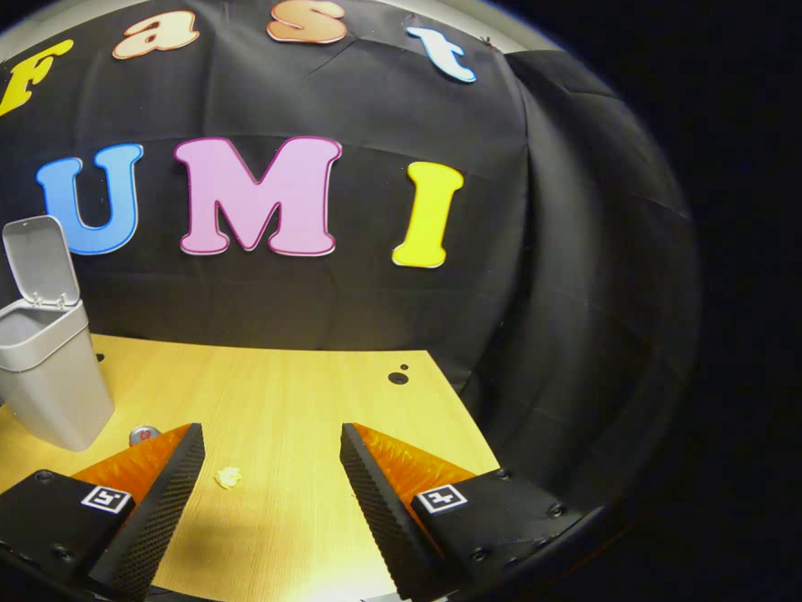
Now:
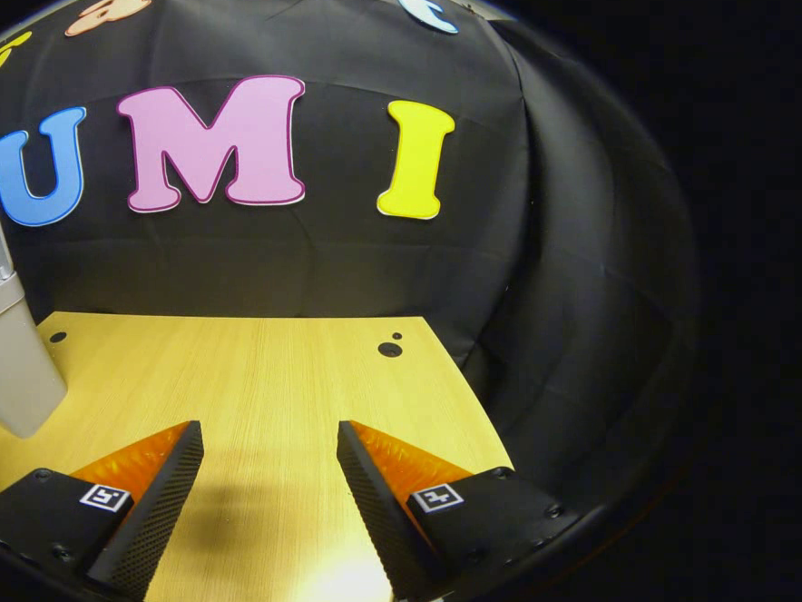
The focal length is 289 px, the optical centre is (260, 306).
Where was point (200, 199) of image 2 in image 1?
[245, 247]
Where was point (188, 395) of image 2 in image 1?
[230, 413]
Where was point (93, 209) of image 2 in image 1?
[143, 244]
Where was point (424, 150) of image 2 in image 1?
[435, 207]
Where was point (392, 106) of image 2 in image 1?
[411, 168]
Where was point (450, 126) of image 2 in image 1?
[459, 183]
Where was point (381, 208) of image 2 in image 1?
[396, 259]
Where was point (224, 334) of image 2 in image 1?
[257, 362]
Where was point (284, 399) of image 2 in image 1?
[312, 418]
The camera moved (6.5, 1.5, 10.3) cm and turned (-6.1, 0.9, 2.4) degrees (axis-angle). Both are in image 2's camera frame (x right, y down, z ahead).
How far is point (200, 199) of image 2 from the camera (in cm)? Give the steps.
Match in image 1: (245, 247)
Lens distortion: too large to triangulate
Depth ≈ 51.5 cm
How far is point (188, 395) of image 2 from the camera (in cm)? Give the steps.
Match in image 1: (230, 413)
Lens distortion: too large to triangulate
Depth ≈ 47.6 cm
